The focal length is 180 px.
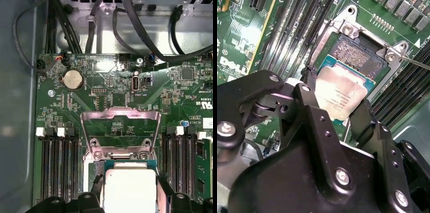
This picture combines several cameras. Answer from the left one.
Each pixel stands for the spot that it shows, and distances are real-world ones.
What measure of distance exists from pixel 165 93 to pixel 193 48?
0.226 ft

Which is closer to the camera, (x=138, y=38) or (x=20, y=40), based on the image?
(x=20, y=40)

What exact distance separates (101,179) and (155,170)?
1.84 inches

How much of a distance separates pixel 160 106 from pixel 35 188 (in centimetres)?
15.7

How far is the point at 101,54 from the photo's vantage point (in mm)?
195

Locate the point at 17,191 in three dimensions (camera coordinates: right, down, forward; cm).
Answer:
(-8.1, 7.7, 16.4)

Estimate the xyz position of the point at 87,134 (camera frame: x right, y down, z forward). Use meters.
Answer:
(-0.020, 0.029, 0.185)

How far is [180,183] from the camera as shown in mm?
174

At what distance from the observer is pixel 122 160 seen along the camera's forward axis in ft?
0.510

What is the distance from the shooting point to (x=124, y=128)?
0.186m

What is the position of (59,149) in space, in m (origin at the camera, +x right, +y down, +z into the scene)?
(-0.049, 0.045, 0.186)

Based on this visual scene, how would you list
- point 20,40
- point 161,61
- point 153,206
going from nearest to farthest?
point 153,206, point 20,40, point 161,61

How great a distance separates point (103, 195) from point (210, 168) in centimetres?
9.4

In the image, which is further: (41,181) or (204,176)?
(41,181)

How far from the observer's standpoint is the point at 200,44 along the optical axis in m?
0.200

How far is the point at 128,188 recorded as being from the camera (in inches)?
5.68

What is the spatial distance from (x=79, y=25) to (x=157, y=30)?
0.094 m

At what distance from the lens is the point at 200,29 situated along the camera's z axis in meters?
0.202

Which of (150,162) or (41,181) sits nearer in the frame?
(150,162)

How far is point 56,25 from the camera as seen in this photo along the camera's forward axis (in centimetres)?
21.9

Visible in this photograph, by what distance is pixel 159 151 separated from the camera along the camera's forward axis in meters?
0.180

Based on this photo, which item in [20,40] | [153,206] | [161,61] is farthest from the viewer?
[161,61]

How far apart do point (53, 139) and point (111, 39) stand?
131mm
